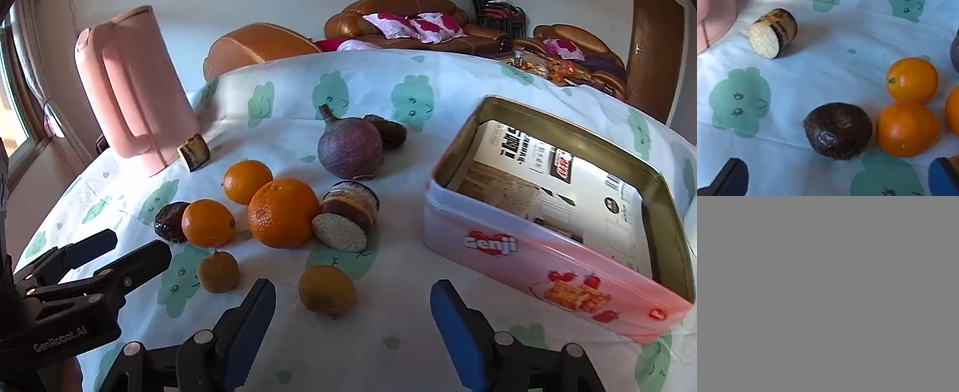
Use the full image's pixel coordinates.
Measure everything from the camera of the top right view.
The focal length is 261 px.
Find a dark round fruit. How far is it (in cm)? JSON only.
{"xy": [838, 130], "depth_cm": 13.7}
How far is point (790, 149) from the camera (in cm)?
15.0
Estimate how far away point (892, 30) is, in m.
0.264
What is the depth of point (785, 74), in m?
0.197
